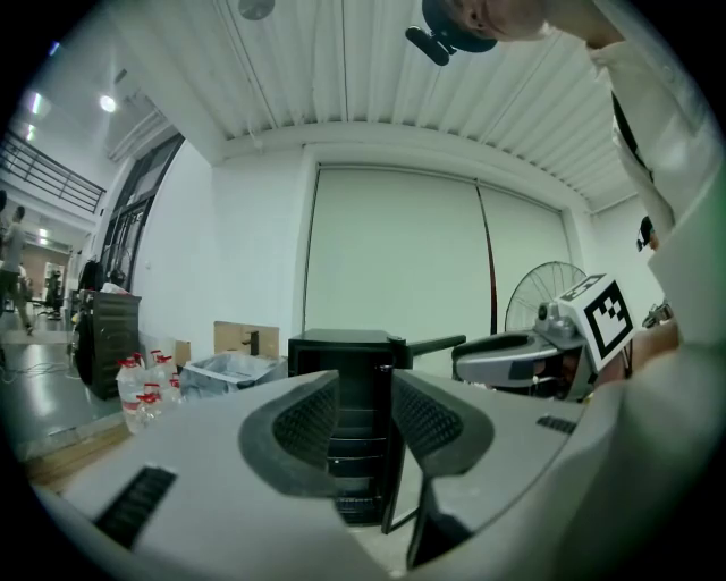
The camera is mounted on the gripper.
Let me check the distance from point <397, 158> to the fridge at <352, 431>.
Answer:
In the real scene, point <397, 158> and the fridge at <352, 431> are separated by 2.20 metres, point to point.
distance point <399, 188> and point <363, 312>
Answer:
The distance from point <399, 188> to point <363, 312> is 1.25 metres.
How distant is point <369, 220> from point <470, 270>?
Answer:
The distance separating point <470, 270> and point <369, 220> is roughly 1.05 metres.
